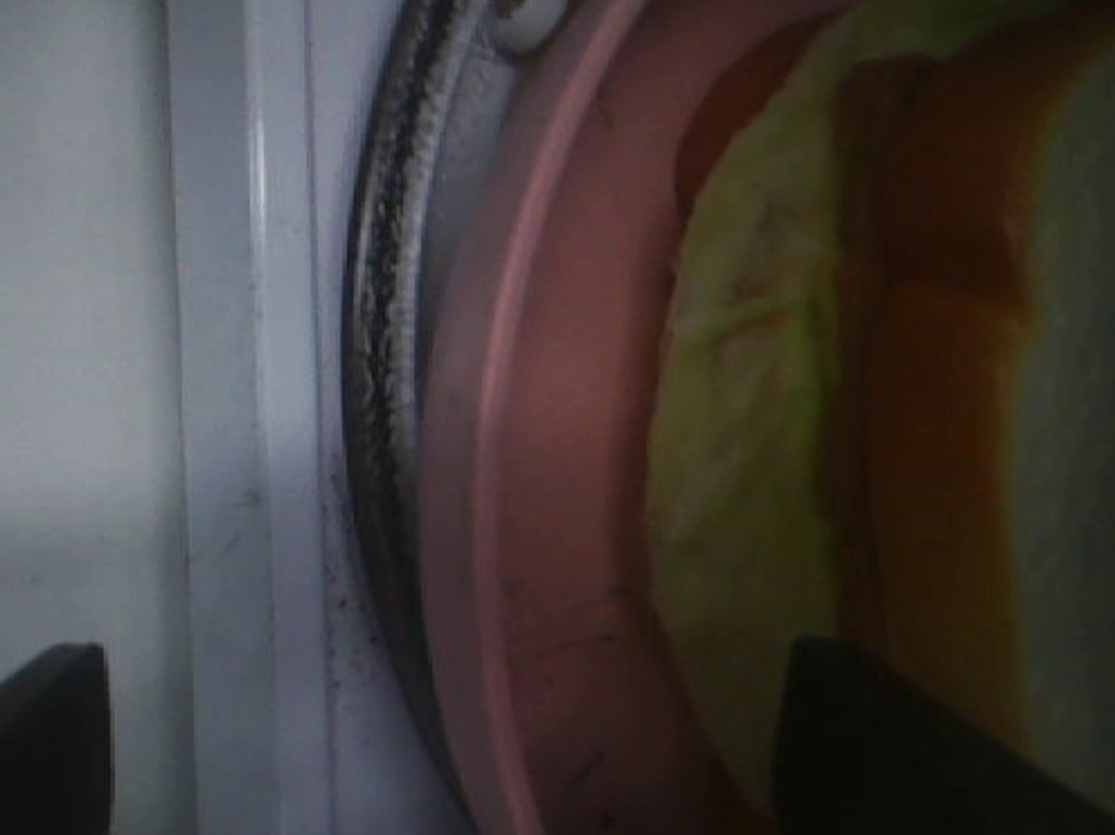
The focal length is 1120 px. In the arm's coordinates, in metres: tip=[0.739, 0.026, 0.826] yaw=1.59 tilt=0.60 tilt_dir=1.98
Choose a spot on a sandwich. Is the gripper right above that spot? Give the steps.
Sandwich: at (897, 385)
Where the gripper would land: (295, 631)
Gap right in the picture ≈ 0.078 m
Gap up in the picture ≈ 0.033 m
Picture right, in the arm's axes = (cos(yaw), sin(yaw)) = (cos(1.59), sin(1.59)) = (-0.019, 1.000)
Picture up, in the arm's axes = (-sin(yaw), cos(yaw)) = (-1.000, -0.019)
Move = gap right × picture right + gap up × picture up = 0.078 × (-0.019, 1.000) + 0.033 × (-1.000, -0.019) = (-0.034, 0.077) m
Goal = tip + move = (0.739, 0.026) + (-0.034, 0.077) = (0.705, 0.103) m
Length of the move = √((-0.034)² + 0.077²) = 0.084 m
Lined up (within 0.02 m)? 0.084 ≥ 0.02, so no
